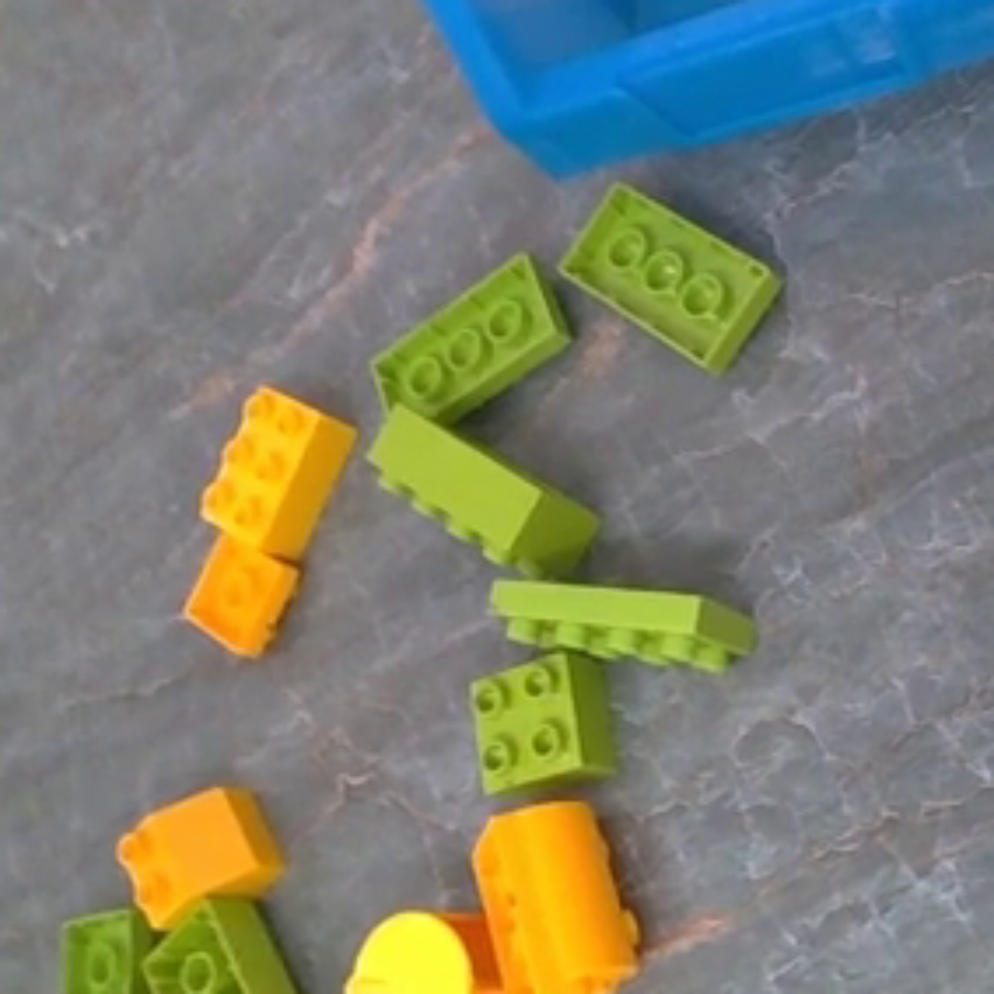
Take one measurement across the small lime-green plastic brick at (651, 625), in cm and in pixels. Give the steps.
True size ≈ 7.0 cm
Opposite edges: (490, 607), (754, 638)
Size in the image = √((754 − 490)² + (638 − 607)²) = 266 px
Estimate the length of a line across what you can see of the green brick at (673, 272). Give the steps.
True size ≈ 3.1 cm
Opposite edges: (640, 322), (702, 229)
Size in the image = √((702 − 640)² + (322 − 229)²) = 112 px
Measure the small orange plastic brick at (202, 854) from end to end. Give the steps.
True size ≈ 4.2 cm
Opposite edges: (132, 884), (268, 827)
Size in the image = √((268 − 132)² + (884 − 827)²) = 147 px
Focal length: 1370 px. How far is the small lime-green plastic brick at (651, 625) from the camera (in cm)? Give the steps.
Distance = focal length × true size / size in the image = 1370 × 7.0 / 266 = 36.1 cm
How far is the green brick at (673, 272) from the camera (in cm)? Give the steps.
Distance = focal length × true size / size in the image = 1370 × 3.1 / 112 = 37.9 cm
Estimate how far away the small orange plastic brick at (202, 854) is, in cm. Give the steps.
Distance = focal length × true size / size in the image = 1370 × 4.2 / 147 = 39.1 cm
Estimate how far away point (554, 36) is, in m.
0.381
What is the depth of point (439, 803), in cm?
39.5
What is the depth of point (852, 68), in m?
0.342
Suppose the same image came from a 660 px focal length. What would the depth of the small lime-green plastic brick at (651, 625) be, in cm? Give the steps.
Distance = focal length × true size / size in the image = 660 × 7.0 / 266 = 17.4 cm
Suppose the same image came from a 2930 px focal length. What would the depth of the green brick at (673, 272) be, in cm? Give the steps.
Distance = focal length × true size / size in the image = 2930 × 3.1 / 112 = 81.1 cm
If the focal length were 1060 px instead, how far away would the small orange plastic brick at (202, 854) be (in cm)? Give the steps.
Distance = focal length × true size / size in the image = 1060 × 4.2 / 147 = 30.3 cm
